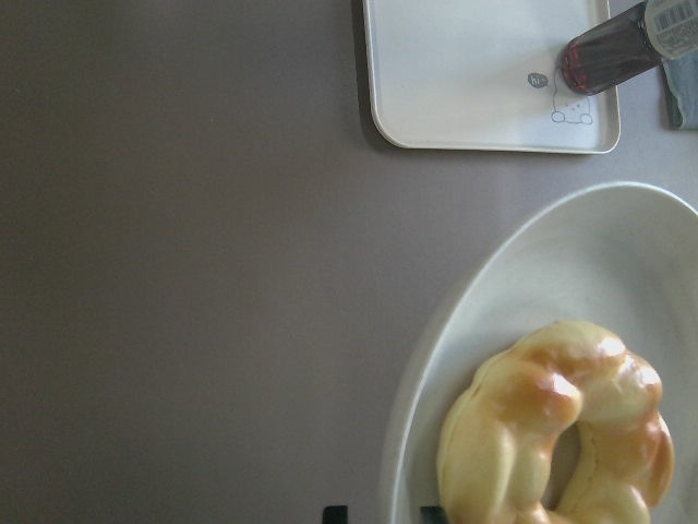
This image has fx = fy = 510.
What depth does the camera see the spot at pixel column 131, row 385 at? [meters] 0.360m.
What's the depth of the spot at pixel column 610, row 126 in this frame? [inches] 22.4in.
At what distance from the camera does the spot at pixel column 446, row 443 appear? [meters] 0.169m.
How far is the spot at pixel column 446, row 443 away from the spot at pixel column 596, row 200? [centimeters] 9.6cm.
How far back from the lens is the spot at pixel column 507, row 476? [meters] 0.158m.
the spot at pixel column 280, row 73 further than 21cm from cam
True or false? True.
